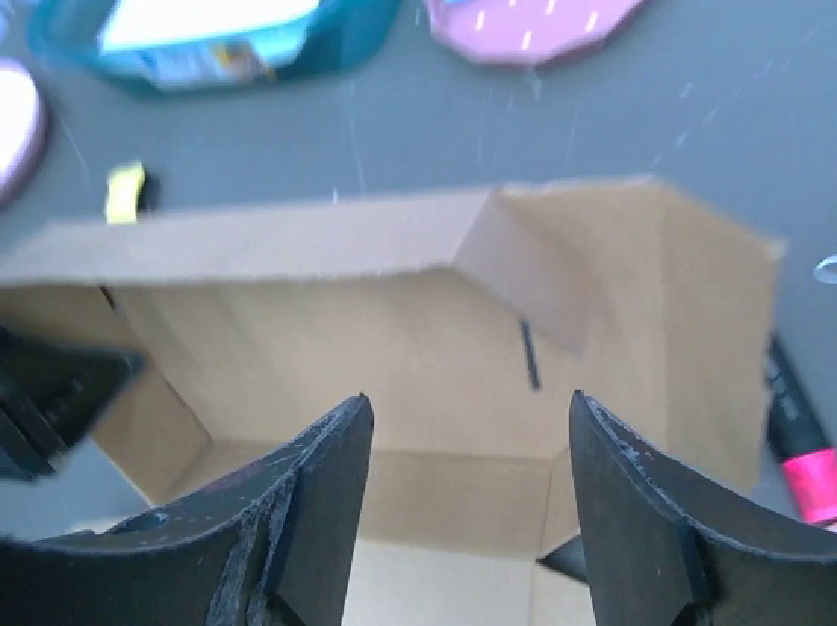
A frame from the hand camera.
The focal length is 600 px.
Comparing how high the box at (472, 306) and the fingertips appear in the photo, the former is higher.
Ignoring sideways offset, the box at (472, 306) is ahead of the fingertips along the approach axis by 11.4 cm.
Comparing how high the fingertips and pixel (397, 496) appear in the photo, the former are higher.
